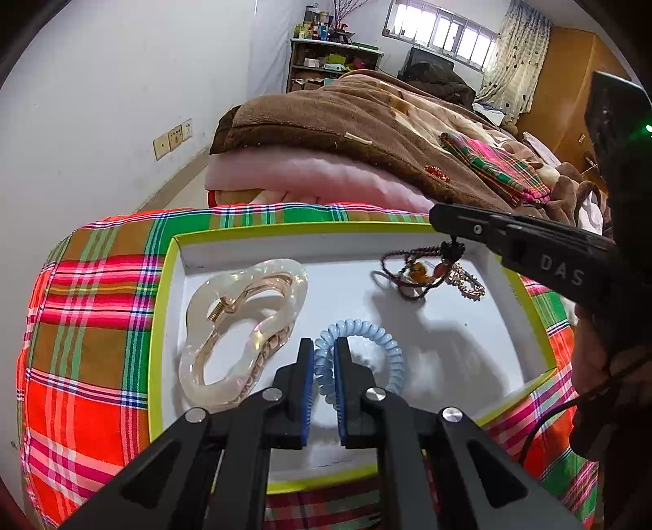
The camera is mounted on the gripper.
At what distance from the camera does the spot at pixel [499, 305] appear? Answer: Around 0.194 m
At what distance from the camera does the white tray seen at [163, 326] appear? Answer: Around 0.119 m
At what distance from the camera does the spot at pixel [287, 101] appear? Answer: Around 0.331 m
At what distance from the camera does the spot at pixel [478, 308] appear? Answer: Around 0.188 m
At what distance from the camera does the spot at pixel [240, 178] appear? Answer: Around 0.341 m
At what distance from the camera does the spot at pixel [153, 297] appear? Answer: Around 0.153 m
